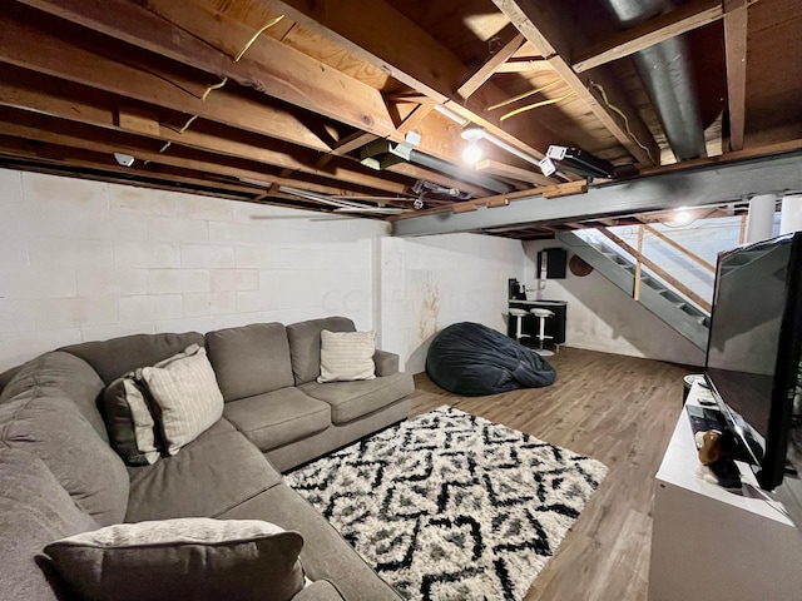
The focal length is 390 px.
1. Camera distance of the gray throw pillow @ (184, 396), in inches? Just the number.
67
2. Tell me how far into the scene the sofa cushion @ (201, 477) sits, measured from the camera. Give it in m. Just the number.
1.48
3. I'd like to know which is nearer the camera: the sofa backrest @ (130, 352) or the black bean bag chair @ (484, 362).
sofa backrest
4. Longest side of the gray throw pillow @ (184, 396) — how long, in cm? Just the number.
45
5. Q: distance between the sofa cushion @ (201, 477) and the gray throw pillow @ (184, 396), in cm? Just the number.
39
